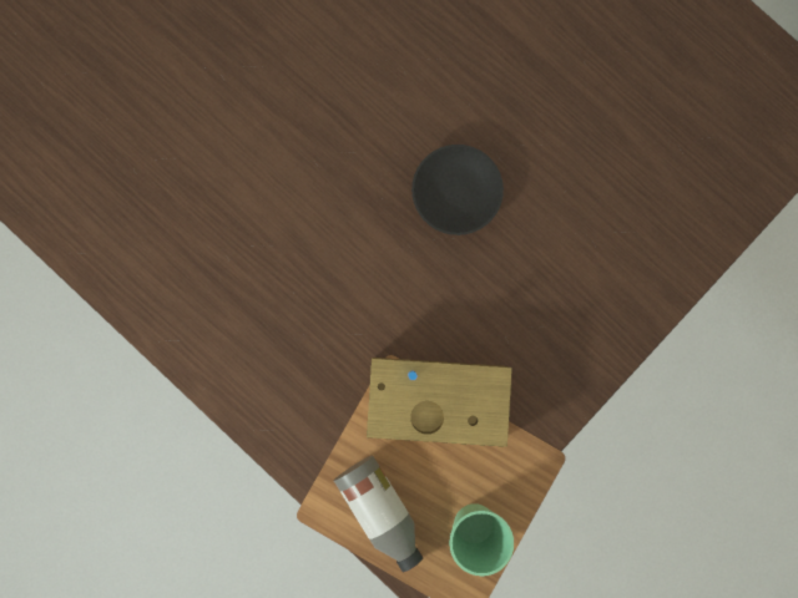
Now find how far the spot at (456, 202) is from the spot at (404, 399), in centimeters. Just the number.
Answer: 25.6
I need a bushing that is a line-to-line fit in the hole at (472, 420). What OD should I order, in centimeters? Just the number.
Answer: 1.2
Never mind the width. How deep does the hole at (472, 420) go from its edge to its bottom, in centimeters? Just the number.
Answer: 1.9
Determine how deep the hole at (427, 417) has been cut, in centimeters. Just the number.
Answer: 2.6
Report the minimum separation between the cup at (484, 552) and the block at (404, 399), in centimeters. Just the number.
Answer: 7.1
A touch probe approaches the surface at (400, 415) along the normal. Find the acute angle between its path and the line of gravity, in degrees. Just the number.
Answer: 0
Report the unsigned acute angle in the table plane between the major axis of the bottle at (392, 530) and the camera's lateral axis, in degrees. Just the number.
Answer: 58
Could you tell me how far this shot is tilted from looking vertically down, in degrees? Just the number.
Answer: 3
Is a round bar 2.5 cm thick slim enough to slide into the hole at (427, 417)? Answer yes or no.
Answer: Yes.
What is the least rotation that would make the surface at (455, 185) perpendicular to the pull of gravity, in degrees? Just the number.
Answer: 0
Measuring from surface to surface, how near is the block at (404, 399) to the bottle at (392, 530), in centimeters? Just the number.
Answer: 2.6
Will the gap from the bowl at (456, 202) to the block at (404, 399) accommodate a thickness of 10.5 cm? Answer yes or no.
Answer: Yes.
